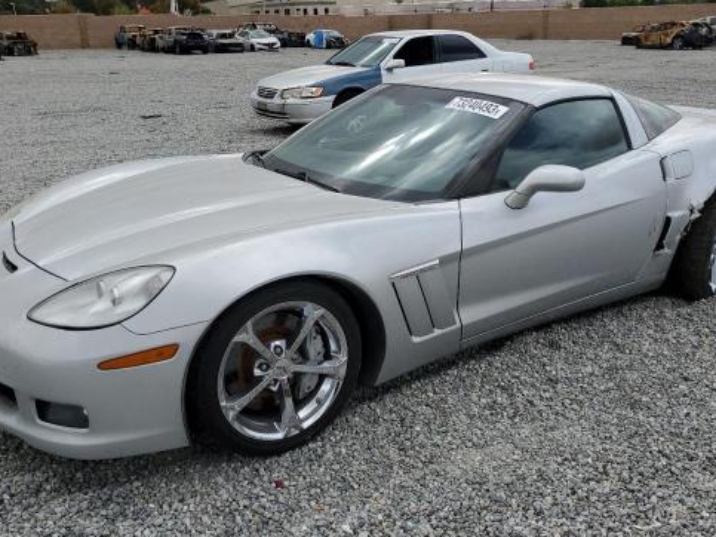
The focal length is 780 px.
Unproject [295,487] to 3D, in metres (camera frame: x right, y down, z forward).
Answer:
(-0.21, 0.74, 2.66)

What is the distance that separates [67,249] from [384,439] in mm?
1348

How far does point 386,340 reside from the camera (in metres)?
2.93

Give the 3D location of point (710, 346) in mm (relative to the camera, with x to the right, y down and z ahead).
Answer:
(1715, 378, 3726)

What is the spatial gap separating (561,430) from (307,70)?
8607 millimetres

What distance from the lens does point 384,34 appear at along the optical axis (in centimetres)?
1089

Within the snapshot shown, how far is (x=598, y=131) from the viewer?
3788 millimetres

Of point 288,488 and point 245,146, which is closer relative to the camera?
point 288,488

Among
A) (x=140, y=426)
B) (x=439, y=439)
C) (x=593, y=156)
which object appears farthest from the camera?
(x=593, y=156)

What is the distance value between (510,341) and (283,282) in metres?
1.53

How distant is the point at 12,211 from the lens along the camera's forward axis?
3.51 metres

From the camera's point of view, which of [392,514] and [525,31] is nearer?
[392,514]

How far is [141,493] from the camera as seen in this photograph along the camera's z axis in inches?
103

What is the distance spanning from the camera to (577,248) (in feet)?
11.4

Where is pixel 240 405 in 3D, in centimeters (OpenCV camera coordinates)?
(-40, 47, 267)

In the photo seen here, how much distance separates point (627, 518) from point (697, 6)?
56.7m

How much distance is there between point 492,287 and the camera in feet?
10.6

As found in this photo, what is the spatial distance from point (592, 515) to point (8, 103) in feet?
50.2

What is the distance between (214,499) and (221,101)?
42.6 feet

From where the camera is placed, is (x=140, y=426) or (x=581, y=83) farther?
(x=581, y=83)

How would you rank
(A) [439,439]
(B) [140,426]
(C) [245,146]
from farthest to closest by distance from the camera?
(C) [245,146] → (A) [439,439] → (B) [140,426]

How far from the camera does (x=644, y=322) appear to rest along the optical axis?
399 centimetres

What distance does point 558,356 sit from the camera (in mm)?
3608
